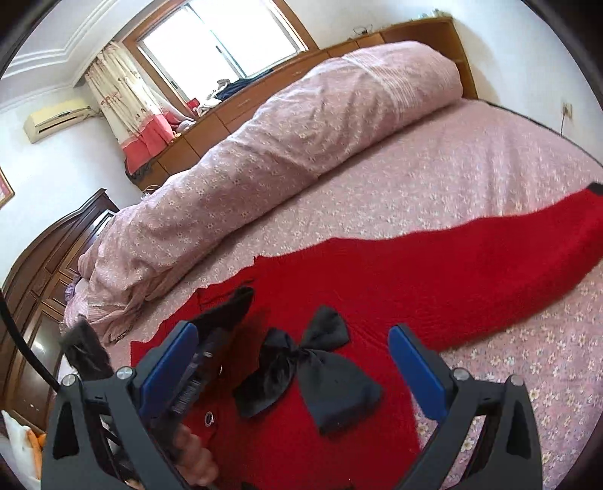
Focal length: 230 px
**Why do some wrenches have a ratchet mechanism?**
It lets you keep turning a fastener without lifting the wrench off and repositioning it after each stroke.

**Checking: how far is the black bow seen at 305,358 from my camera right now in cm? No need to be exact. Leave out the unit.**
21

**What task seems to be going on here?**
Someone seems to be laying out or folding a piece of clothing on a bed using hand-held grippers.

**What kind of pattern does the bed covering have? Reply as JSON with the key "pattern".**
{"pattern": "floral"}

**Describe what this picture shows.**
A bedroom seen through a wide-angle camera, with a red knitted garment with a black bow spread on a pink floral bed and gripper jaws in the foreground.

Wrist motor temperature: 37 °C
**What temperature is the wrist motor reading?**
37 °C

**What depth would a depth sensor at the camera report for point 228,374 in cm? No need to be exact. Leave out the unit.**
25

